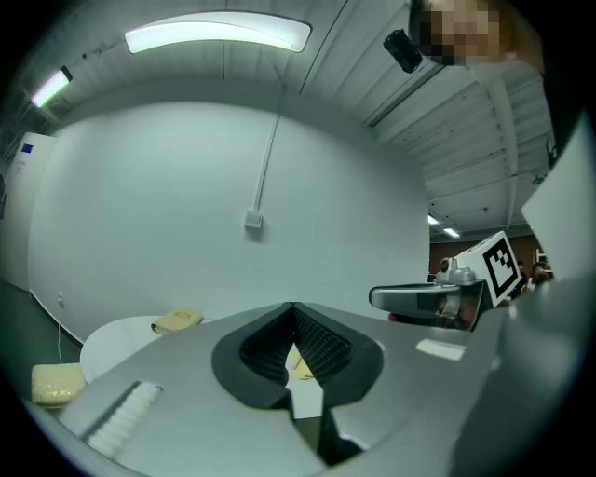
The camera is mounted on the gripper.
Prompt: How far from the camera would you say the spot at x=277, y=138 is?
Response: 84.4 cm.

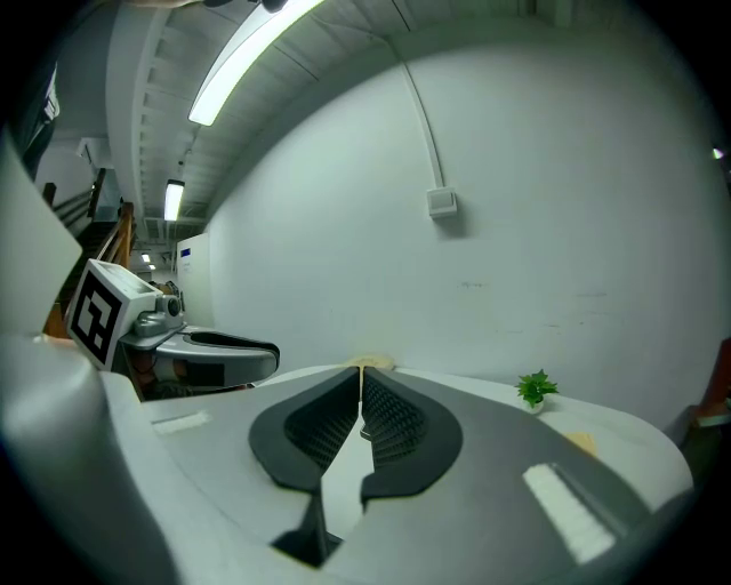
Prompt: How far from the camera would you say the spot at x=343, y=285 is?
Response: 75.7 cm.

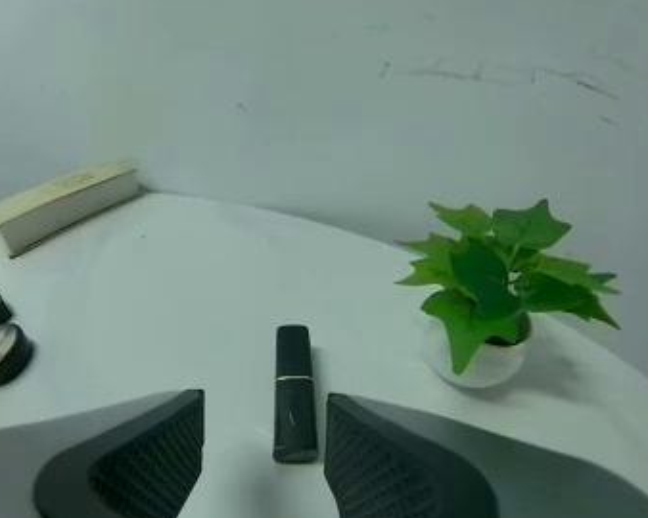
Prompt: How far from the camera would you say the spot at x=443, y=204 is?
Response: 29.2 cm.

